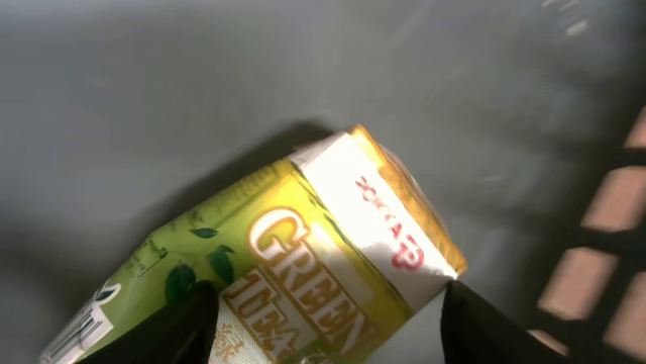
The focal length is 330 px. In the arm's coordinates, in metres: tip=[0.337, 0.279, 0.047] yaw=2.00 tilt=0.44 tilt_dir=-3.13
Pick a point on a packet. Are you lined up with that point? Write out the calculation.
Packet: pixel (321, 248)
Going straight down, the gripper lands at: (321, 300)
Offset right in the image ≈ -0.001 m
Offset up in the image ≈ 0.017 m
Image right, in the arm's axes = (cos(yaw), sin(yaw)) = (cos(2.00), sin(2.00)) = (-0.416, 0.909)
Image up, in the arm's axes = (-sin(yaw), cos(yaw)) = (-0.909, -0.416)
Move = offset right * image right + offset up * image up = -0.001 * (-0.416, 0.909) + 0.017 * (-0.909, -0.416) = (-0.015, -0.008) m
Target = tip + move = (0.337, 0.279) + (-0.015, -0.008) = (0.322, 0.271) m
Length of the move = sqrt((-0.015)^2 + (-0.008)^2) = 0.017 m
Lined up (within 0.02 m)? 0.017 < 0.02, so yes
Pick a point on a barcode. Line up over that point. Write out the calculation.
Barcode: pixel (88, 327)
Going straight down, the gripper lands at: (321, 300)
Offset right in the image ≈ -0.061 m
Offset up in the image ≈ -0.003 m
Image right, in the arm's axes = (cos(yaw), sin(yaw)) = (cos(2.00), sin(2.00)) = (-0.416, 0.909)
Image up, in the arm's axes = (-sin(yaw), cos(yaw)) = (-0.909, -0.416)
Move = offset right * image right + offset up * image up = -0.061 * (-0.416, 0.909) + (-0.003) * (-0.909, -0.416) = (0.028, -0.054) m
Target = tip + move = (0.337, 0.279) + (0.028, -0.054) = (0.365, 0.225) m
Length of the move = sqrt(0.028^2 + (-0.054)^2) = 0.061 m
Lined up already (within 0.02 m)? 0.061 >= 0.02, so no
